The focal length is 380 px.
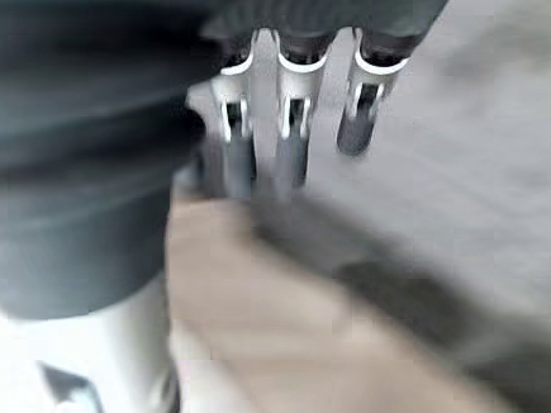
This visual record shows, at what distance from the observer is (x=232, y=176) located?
0.20 metres

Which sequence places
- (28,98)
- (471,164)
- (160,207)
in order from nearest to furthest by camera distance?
1. (28,98)
2. (160,207)
3. (471,164)

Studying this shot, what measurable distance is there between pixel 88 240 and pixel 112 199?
10mm

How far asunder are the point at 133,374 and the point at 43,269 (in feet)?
0.13

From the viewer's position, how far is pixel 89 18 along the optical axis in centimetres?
4.7

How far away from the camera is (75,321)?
78 millimetres

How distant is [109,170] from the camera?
0.06 metres

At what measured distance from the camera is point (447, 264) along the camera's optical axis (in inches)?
23.65

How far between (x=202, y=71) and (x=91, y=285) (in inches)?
1.84

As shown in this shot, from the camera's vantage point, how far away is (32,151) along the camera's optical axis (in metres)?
0.06

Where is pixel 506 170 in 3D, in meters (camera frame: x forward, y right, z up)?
(0.562, 0.318, 0.051)

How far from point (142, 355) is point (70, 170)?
5.5cm

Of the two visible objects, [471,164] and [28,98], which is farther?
[471,164]

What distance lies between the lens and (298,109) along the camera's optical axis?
0.16 metres

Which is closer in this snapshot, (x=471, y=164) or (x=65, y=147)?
(x=65, y=147)

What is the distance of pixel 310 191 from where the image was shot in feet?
2.41

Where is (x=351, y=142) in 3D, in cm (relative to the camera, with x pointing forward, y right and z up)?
(17.3, 3.3, 2.9)

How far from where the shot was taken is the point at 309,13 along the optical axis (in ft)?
0.27

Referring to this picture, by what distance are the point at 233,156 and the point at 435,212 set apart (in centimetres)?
50.2

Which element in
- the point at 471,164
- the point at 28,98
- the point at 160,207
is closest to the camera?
the point at 28,98

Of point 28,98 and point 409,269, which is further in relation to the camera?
point 409,269

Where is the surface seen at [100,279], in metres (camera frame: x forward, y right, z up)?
(0.074, -0.035, -0.015)

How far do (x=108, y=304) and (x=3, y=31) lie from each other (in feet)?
0.18
